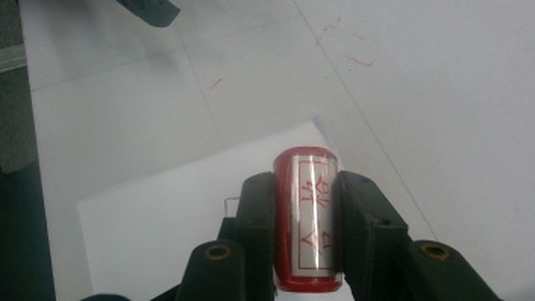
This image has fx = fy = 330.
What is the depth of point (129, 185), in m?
0.191
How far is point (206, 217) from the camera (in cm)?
18.3
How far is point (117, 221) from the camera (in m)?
0.182
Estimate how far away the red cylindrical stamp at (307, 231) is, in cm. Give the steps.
Physical size: about 4.4 cm
Edges: (307, 147), (307, 291)
Apparent size = 291 - 147 = 144 px
Depth = focal length * physical size / apparent size = 330 * 4.4 / 144 = 10.1 cm
